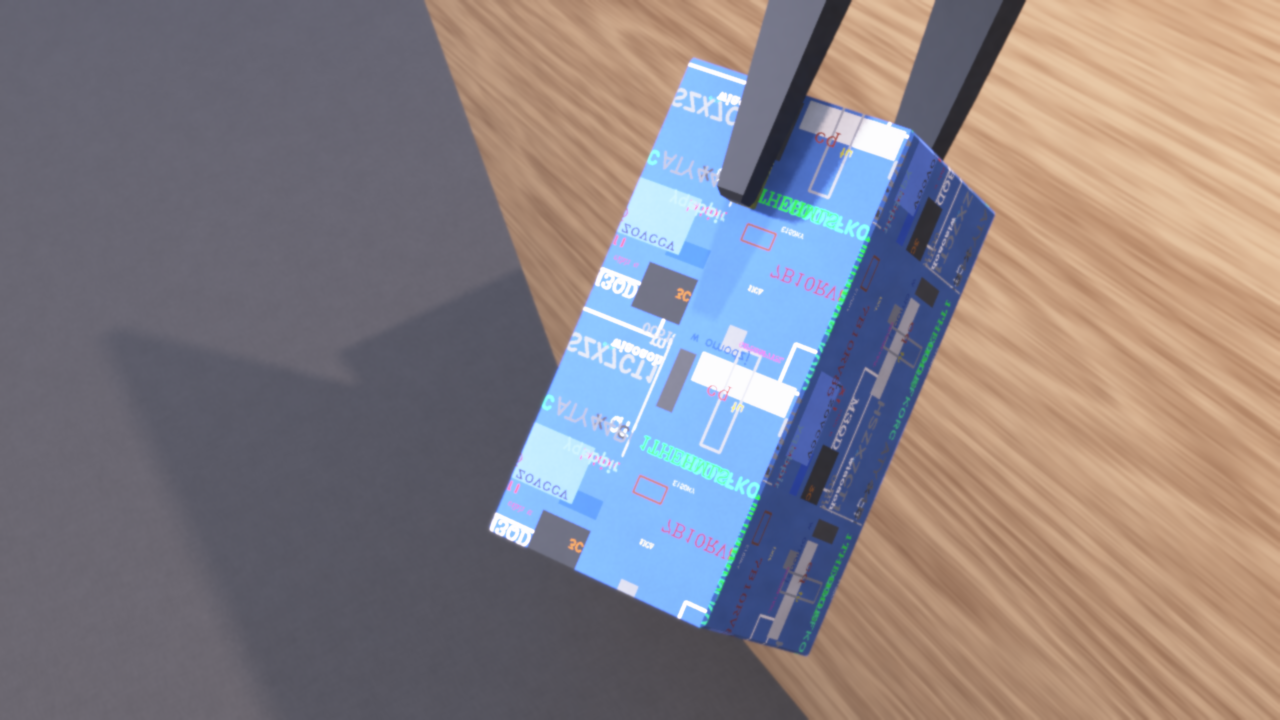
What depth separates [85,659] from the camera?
245.5 centimetres

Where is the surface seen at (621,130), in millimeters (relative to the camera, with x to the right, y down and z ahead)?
(-14, -172, 1718)

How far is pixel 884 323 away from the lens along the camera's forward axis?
0.547 m

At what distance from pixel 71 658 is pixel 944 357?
147.2cm

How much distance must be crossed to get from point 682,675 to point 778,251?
164.2 cm

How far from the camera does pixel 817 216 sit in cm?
52.8

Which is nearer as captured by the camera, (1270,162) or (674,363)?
(674,363)

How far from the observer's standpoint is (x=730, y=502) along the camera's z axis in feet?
1.712

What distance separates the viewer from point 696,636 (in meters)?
2.184

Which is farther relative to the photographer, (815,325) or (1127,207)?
(1127,207)

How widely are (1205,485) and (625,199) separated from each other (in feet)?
2.818

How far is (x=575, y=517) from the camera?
537 millimetres

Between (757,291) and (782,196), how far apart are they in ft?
0.076

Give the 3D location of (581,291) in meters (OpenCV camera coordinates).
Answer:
(-0.055, -0.064, 2.141)

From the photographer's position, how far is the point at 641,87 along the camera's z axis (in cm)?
160.8

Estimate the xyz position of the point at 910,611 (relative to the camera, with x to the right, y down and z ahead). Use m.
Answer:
(0.184, 0.171, 1.558)

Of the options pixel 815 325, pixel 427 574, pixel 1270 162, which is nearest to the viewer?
pixel 815 325

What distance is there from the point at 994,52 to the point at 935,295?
0.078 meters

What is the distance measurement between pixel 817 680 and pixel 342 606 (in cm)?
65.7

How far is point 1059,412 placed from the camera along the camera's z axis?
3.720 feet

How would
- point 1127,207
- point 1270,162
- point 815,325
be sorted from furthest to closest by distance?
point 1127,207, point 1270,162, point 815,325

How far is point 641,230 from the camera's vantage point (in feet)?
1.792
